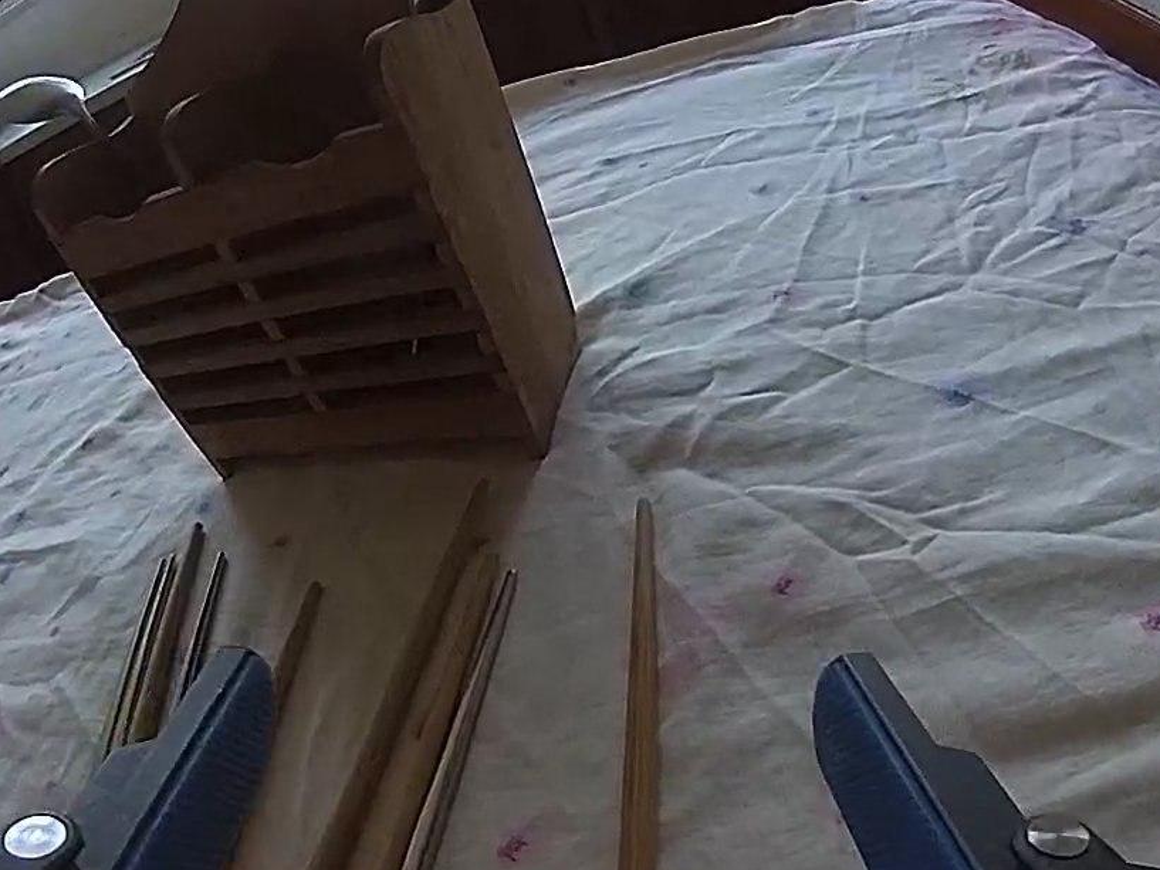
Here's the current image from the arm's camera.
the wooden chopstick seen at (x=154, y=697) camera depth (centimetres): 24.7
